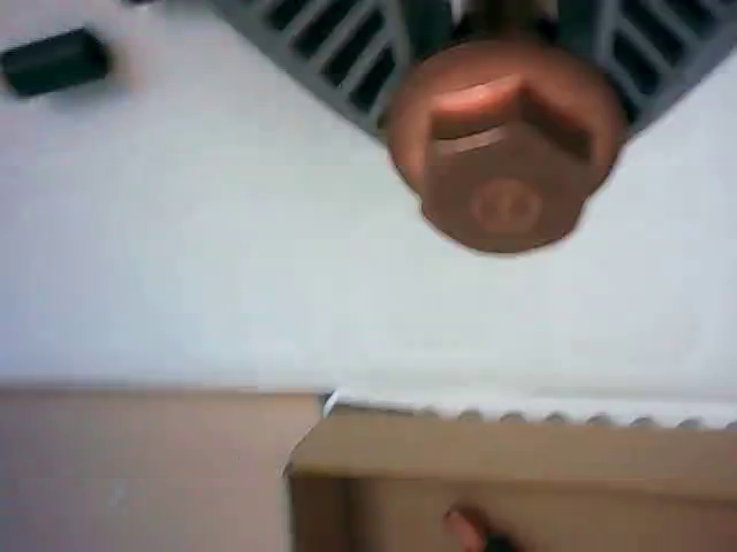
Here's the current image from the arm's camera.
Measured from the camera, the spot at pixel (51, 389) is 11.9 inches away.
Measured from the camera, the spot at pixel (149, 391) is 12.3 inches away.
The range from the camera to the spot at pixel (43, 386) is 11.9 inches.
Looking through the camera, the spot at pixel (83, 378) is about 12.0 inches away.
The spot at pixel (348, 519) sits 12.4 inches from the camera.
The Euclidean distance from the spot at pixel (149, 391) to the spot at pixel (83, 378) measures 1.5 inches.
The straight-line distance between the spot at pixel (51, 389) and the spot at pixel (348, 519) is 7.4 inches.
